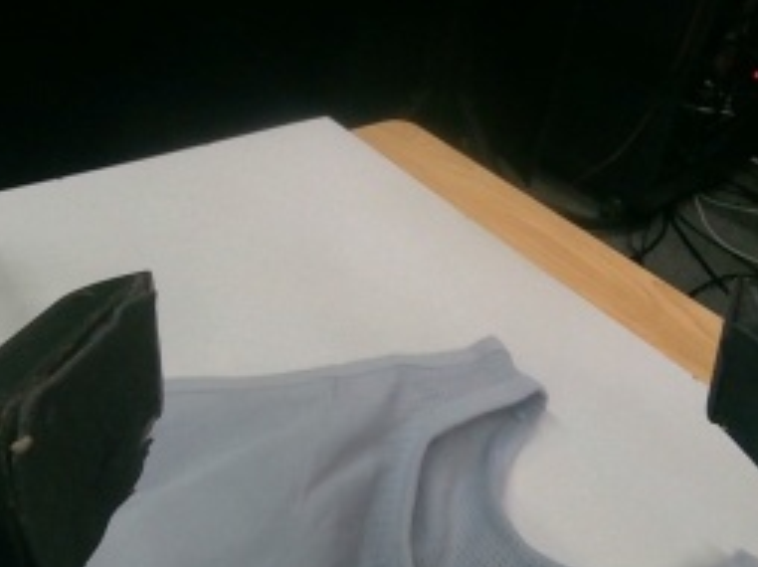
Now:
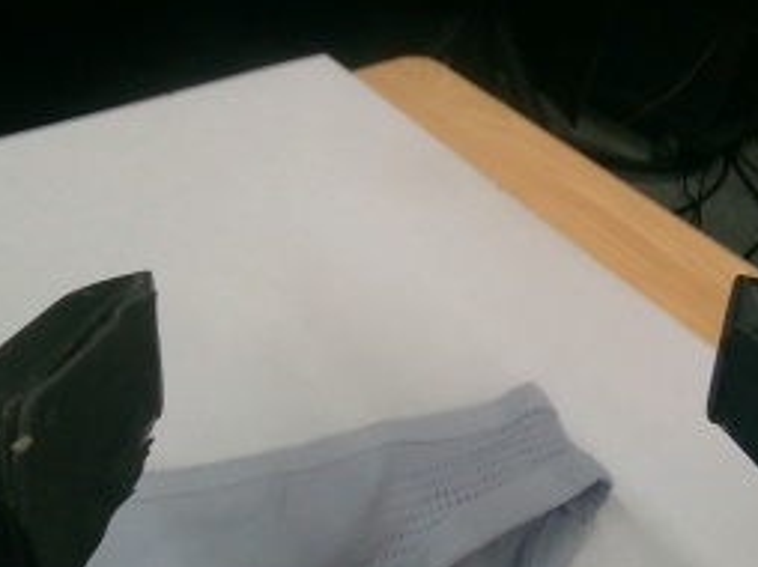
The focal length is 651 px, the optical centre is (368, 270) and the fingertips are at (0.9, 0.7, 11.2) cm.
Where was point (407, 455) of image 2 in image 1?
[410, 372]
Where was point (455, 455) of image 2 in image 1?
[442, 376]
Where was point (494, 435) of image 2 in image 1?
[469, 366]
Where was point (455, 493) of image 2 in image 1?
[443, 395]
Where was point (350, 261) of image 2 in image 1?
[358, 265]
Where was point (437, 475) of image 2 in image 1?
[431, 385]
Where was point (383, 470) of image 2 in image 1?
[392, 381]
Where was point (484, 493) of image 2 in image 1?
[463, 396]
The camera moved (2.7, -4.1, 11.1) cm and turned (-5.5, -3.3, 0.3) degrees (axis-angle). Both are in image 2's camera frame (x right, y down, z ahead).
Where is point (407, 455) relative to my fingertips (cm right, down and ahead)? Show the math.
Match in image 1: (410, 372)
Lens distortion: small
Without the rotation = (410, 372) rotated by (5.5, 3.3, -0.3) degrees = (448, 309)
Disparity in y = 309 − 455 = -146 px
Pixels from centre = 309 − 270 = 39 px
Depth = (focal length × move down − pixels from centre × move ahead) ÷ disparity = (651 × (-4.1) − 39 × 11.1) ÷ (-146) = (-2669.1 − 432.9) ÷ (-146) = -3102 ÷ (-146) = 21.2 cm
Right of the camera = (x − centre x) × depth ÷ focal length = (407 − 368) × 21.2 ÷ 651 = 1.3 cm
Down from the camera = (y − centre y) × depth ÷ focal length = (455 − 270) × 21.2 ÷ 651 = 6.0 cm
Offset = (right, down, depth) − fingertips = (1.3, 6.0, 21.2) − (0.9, 0.7, 11.2) = (0.4, 5.3, 10.0) cm
If I closed now, would that point be between the fingertips? no
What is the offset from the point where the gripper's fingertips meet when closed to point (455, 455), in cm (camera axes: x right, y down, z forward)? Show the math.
Match in image 1: (442, 376)
Lens distortion: small
Without the rotation = (442, 376) rotated by (5.5, 3.3, -0.3) degrees = (480, 313)
Disparity in y = 313 − 455 = -142 px
Pixels from centre = 313 − 270 = 43 px
Depth = (focal length × move down − pixels from centre × move ahead) ÷ disparity = (651 × (-4.1) − 43 × 11.1) ÷ (-142) = (-2669.1 − 477.3) ÷ (-142) = -3146.4 ÷ (-142) = 22.2 cm
Right of the camera = (x − centre x) × depth ÷ focal length = (455 − 368) × 22.2 ÷ 651 = 3.0 cm
Down from the camera = (y − centre y) × depth ÷ focal length = (455 − 270) × 22.2 ÷ 651 = 6.3 cm
Offset = (right, down, depth) − fingertips = (3.0, 6.3, 22.2) − (0.9, 0.7, 11.2) = (2.1, 5.6, 11.0) cm
If I closed now, would that point be between the fingertips? no
